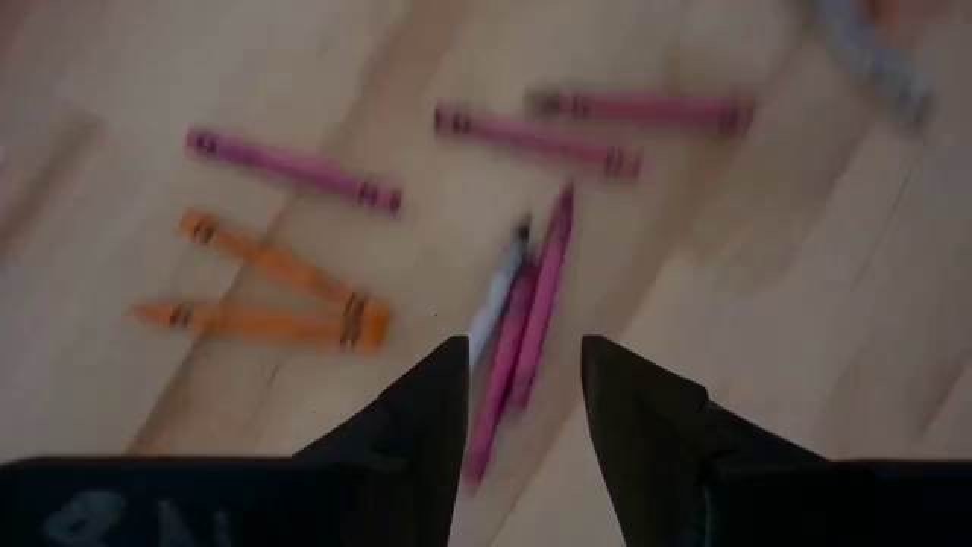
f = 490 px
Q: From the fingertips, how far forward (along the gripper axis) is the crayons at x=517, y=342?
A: Estimated 7.4 cm.
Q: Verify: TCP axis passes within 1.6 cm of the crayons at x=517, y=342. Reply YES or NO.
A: NO
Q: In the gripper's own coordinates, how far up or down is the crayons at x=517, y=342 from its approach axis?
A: It's 3.3 cm down.
